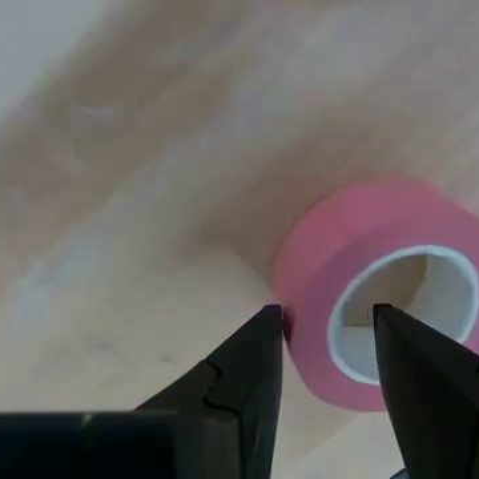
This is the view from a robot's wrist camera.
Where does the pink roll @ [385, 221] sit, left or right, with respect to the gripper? Right
